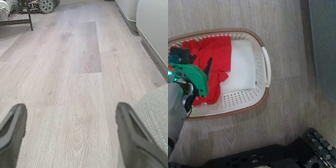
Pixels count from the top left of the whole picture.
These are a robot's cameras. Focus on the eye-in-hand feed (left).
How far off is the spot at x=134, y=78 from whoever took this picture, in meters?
1.115 meters
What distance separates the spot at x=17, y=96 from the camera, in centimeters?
108.6 centimeters
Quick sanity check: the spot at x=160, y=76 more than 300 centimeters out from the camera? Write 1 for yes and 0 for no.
0
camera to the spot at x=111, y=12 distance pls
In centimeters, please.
245.9 centimeters
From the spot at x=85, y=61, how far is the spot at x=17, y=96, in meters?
0.478 meters
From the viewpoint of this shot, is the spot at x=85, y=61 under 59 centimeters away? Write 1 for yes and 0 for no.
0
